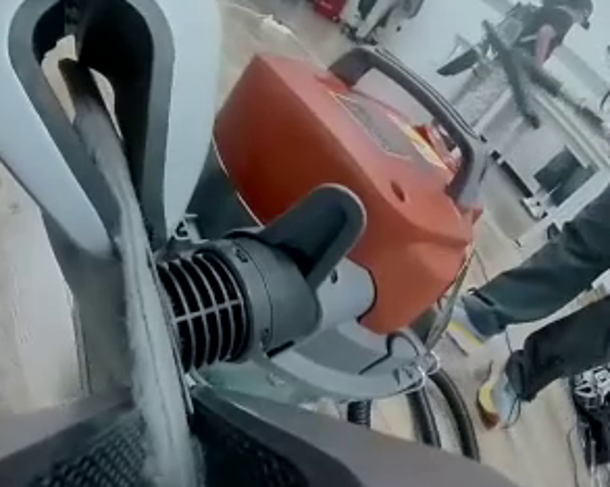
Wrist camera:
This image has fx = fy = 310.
Question: Report the depth value at pixel 413,252.
1) 7.2in
2) 13.6in
Answer: 1

Question: camera to pixel 440,48 distance pls
1) 143.0in
2) 236.5in
3) 86.4in
Answer: 1

Question: How far off is pixel 359,267 from whoever took this picture?
1) 7.4in
2) 4.1in
3) 1.2in
4) 2.2in
Answer: 1

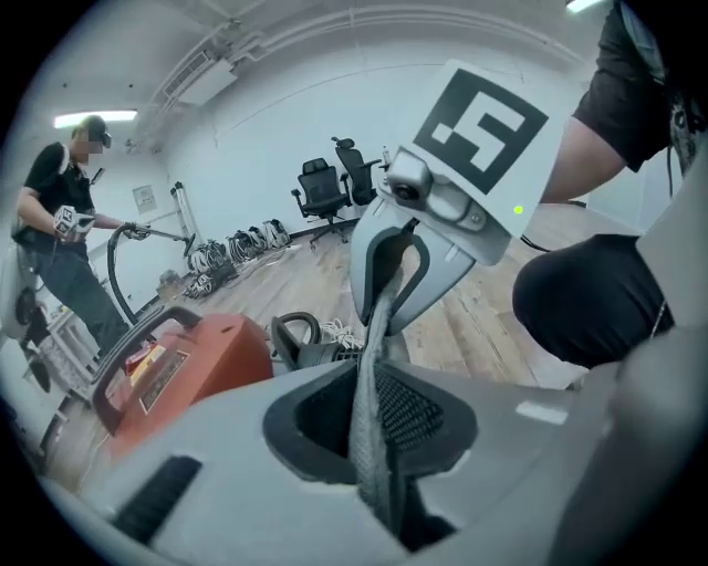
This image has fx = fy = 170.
Question: Report the depth value at pixel 245,280.
1) 31.2in
2) 58.3in
Answer: 2

Question: camera to the grey dust bag seen at 381,332 distance pls
1) 11.9in
2) 3.8in
3) 5.6in
4) 8.1in
Answer: 3

Question: How far off is pixel 358,152 from whoever took this picture?
1) 134.9in
2) 71.0in
3) 37.4in
4) 256.4in
Answer: 2

